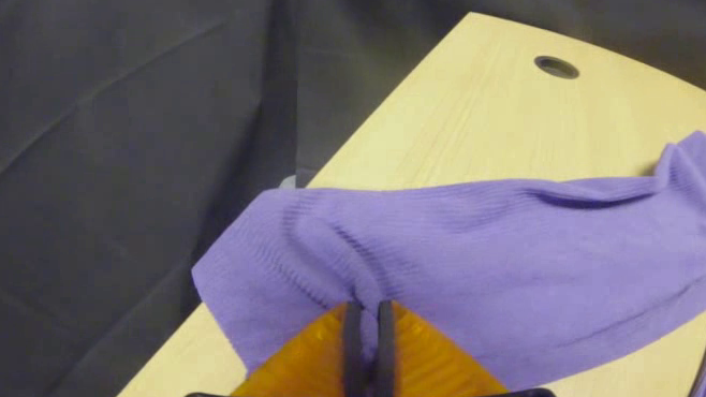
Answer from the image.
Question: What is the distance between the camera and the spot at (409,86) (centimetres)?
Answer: I'd estimate 30.0 cm.

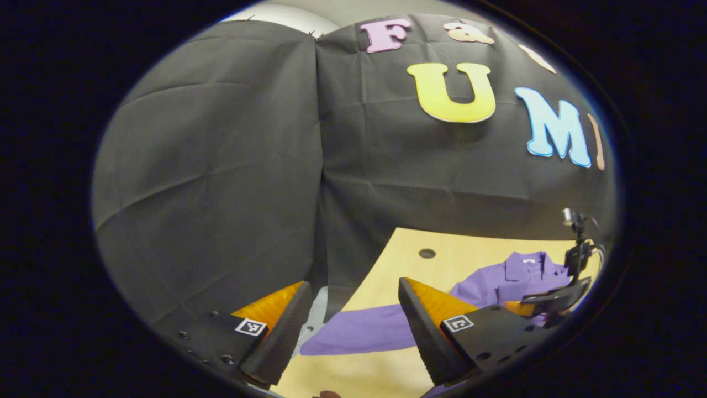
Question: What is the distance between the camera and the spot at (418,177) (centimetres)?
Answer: I'd estimate 70.9 cm.

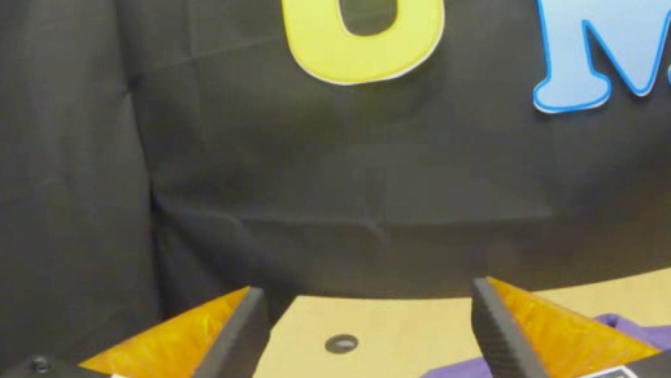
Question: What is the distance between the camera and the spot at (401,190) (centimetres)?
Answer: I'd estimate 78.9 cm.

